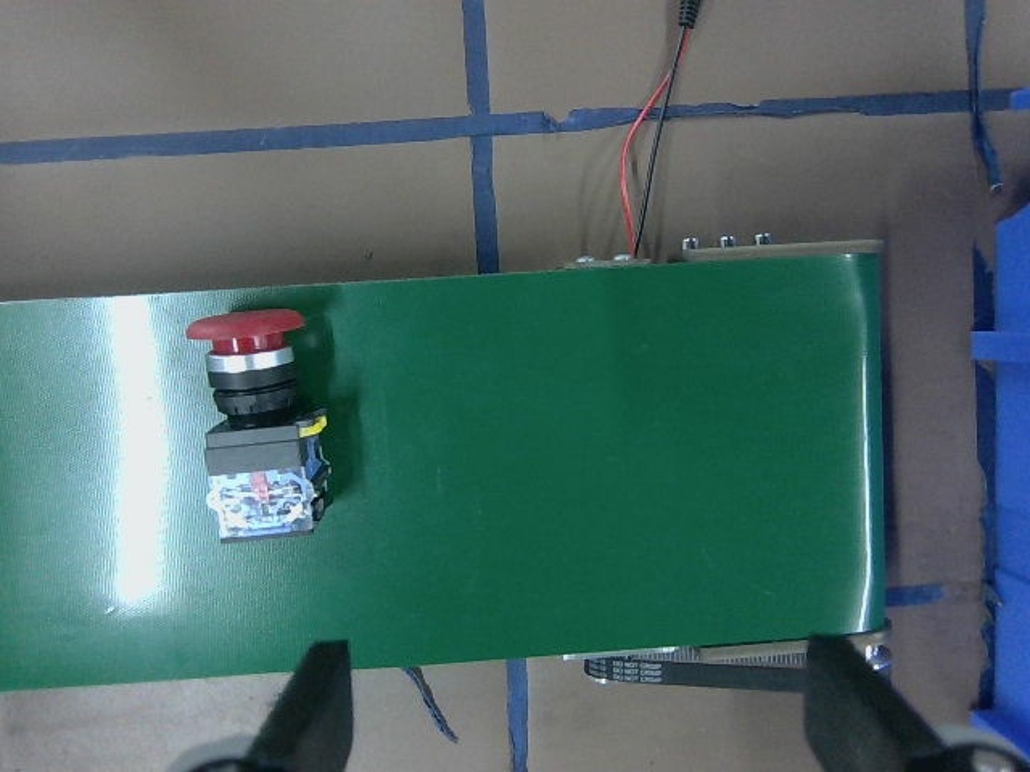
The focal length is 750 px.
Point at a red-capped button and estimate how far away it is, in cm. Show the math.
Location: (242, 330)
Edges: (187, 337), (301, 327)
Span in pixels = √((301 - 187)² + (337 - 327)²) = 114 px
True span ≈ 4.0 cm
Depth = focal length × true span / span in pixels = 750 × 4.0 / 114 = 26.3 cm
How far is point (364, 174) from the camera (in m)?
0.347
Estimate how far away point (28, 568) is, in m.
0.286
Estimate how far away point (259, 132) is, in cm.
34.4
